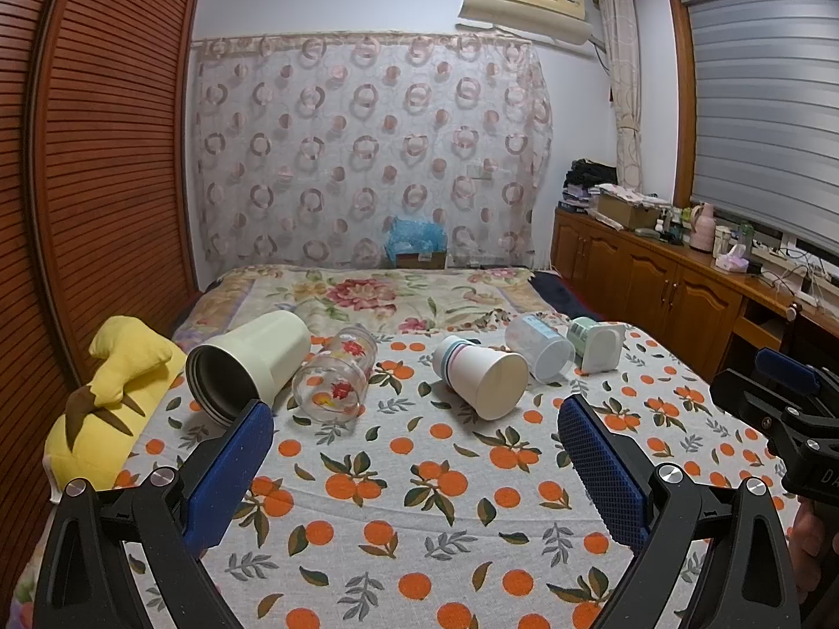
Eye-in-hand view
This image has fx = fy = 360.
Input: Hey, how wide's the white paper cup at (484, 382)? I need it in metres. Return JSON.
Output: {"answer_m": 0.057}
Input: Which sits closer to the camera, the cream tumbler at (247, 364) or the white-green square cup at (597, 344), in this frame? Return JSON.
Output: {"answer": "cream tumbler"}
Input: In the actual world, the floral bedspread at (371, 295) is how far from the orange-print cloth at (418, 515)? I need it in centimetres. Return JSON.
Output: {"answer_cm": 113.4}
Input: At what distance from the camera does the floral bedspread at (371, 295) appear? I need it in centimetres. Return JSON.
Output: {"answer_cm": 133.7}
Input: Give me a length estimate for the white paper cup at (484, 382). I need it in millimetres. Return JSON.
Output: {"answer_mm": 99}
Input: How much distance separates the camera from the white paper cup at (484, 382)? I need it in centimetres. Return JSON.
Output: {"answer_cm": 31.1}
